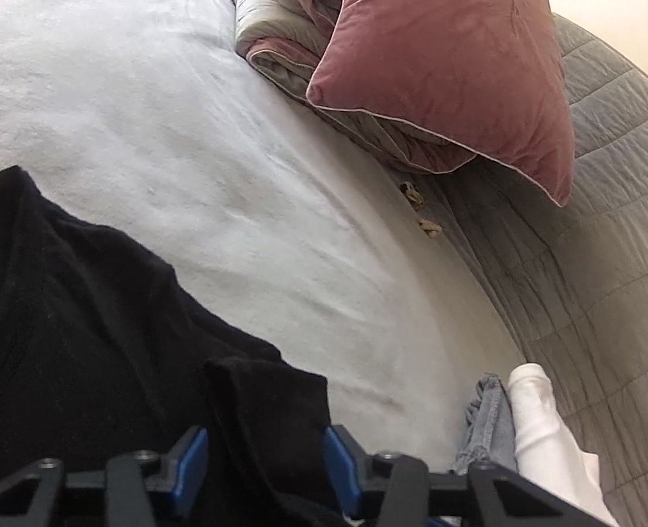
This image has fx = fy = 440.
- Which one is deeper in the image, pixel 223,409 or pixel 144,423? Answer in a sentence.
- Ranking pixel 144,423 and pixel 223,409 by depth, the farther comes out as pixel 223,409.
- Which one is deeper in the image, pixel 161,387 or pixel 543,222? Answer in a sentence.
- Ranking pixel 543,222 and pixel 161,387 by depth, the farther comes out as pixel 543,222.
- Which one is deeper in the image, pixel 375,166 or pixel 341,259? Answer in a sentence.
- Ranking pixel 341,259 and pixel 375,166 by depth, the farther comes out as pixel 375,166.
